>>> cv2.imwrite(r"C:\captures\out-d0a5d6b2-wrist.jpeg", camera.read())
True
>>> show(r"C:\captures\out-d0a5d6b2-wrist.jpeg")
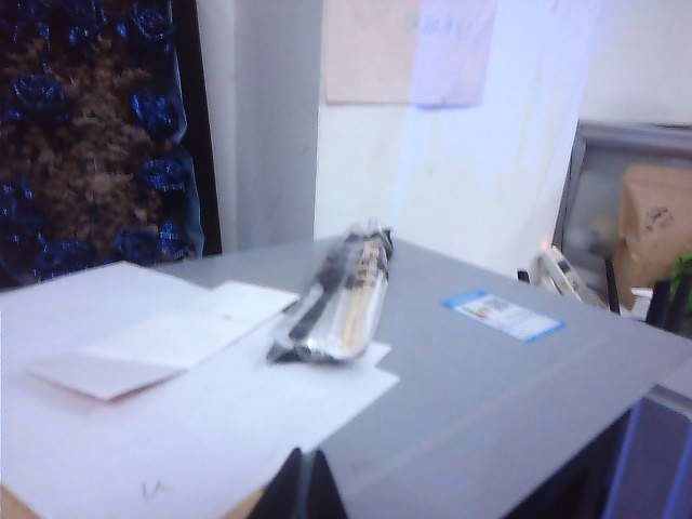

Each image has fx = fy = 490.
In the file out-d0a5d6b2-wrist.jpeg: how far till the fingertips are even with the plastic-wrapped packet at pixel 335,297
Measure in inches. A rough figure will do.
7 inches
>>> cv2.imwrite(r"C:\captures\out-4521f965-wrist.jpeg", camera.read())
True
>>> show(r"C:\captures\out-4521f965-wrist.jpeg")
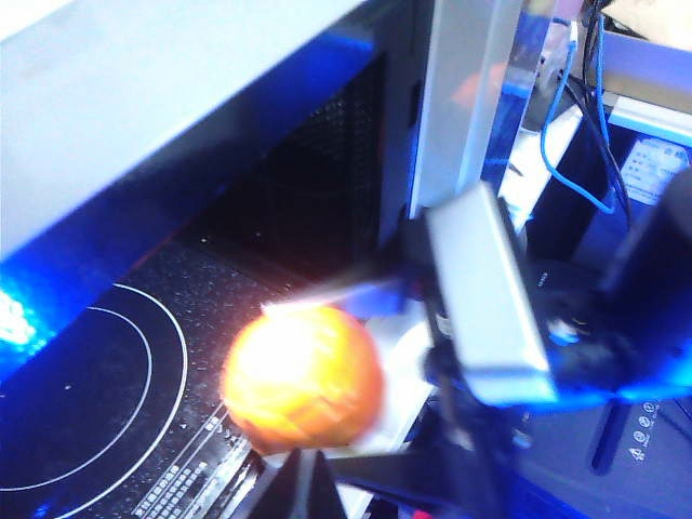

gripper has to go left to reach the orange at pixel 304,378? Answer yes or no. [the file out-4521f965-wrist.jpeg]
Yes
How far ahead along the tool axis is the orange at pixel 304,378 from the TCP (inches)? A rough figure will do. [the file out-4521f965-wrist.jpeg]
3 inches
